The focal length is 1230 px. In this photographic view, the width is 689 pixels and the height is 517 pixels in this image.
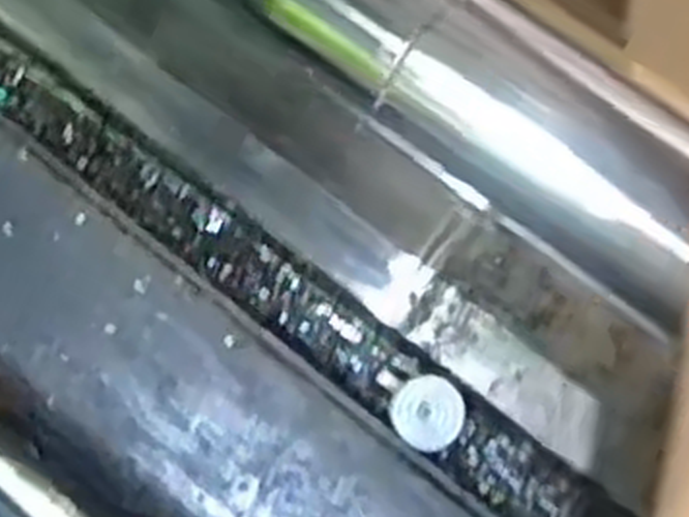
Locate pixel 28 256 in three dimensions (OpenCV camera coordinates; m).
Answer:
(-0.144, -0.001, 0.551)

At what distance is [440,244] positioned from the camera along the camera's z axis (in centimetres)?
55.0

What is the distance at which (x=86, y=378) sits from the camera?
53.3 centimetres

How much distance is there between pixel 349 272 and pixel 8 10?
0.703ft

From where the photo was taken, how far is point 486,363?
0.528 m

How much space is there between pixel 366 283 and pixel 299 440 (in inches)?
2.91

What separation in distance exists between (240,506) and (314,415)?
49 millimetres

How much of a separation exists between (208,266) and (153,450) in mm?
84

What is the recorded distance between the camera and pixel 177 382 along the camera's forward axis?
0.534 meters

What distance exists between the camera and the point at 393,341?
53.7cm

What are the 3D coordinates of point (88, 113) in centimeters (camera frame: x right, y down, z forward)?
(-12.1, -6.8, 56.9)

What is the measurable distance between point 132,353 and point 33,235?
0.073 metres

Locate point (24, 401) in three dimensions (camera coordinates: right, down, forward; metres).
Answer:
(-0.139, 0.062, 0.529)

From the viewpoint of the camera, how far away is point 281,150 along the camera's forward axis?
0.565 metres

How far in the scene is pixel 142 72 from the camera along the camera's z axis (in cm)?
57.6

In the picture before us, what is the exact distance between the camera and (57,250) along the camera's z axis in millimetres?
552

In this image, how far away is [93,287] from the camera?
54.6cm

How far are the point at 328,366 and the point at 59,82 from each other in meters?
0.187
